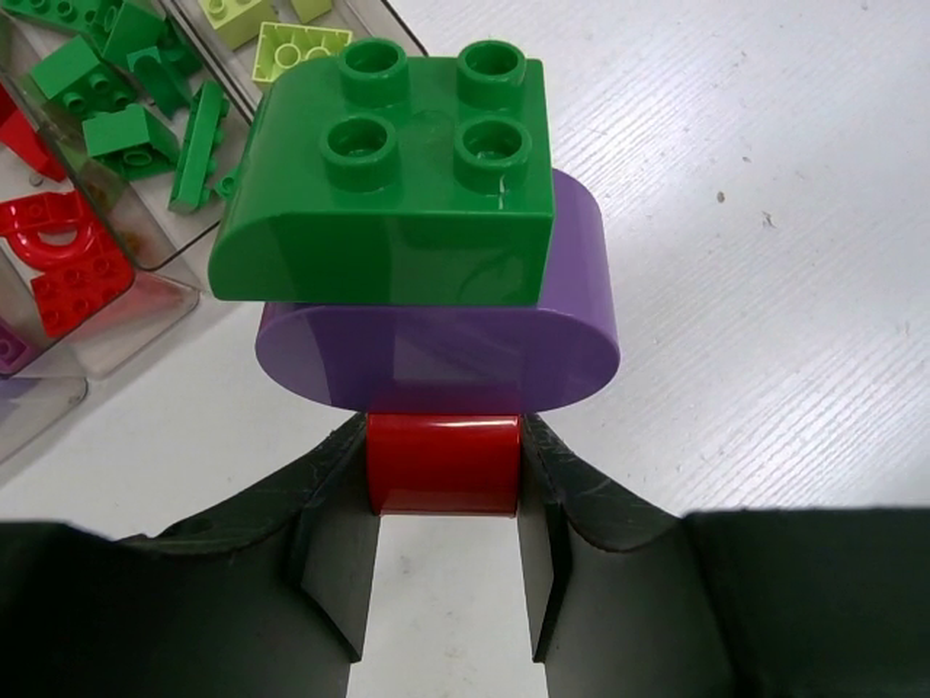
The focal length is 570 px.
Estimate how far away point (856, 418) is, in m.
0.286
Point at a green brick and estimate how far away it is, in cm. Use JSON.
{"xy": [391, 175], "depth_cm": 6.9}
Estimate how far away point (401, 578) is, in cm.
29.0
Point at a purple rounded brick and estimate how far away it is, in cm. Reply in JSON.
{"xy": [436, 349], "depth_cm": 9.4}
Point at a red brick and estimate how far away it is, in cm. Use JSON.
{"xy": [445, 461], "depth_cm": 11.8}
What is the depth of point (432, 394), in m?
0.110
